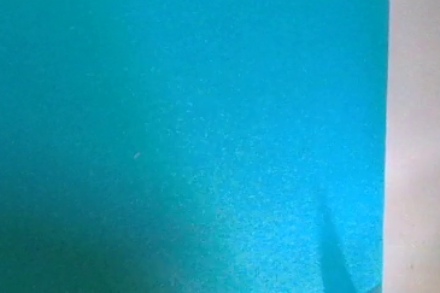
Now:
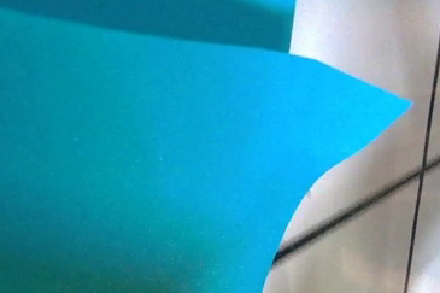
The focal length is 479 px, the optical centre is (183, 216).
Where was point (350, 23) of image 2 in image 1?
[421, 175]
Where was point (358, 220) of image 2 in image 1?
out of view
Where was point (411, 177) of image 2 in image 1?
out of view
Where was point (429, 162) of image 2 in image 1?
out of view
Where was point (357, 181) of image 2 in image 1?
out of view
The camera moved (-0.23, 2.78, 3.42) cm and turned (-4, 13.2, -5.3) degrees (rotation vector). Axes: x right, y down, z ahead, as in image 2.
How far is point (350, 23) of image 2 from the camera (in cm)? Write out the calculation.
In image 1: (421, 175)
Lens distortion: small
With the camera's turn undone = (421, 175) rotated by (4, -13.2, 5.3) degrees = (301, 161)
Shift in y = 161 − 23 = 138 px
Pixels from centre = 161 − 216 = -55 px
Depth = (focal length × move down − pixels from centre × move ahead) ÷ shift = (479 × 2.78 − (-55) × 3.42) ÷ 138 = (1331.62 − (-188.1)) ÷ 138 = 1519.72 ÷ 138 = 11.0 cm
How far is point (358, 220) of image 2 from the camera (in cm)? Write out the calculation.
In image 1: out of view, so can't triangulate
Estimated depth ≈ 13.6 cm
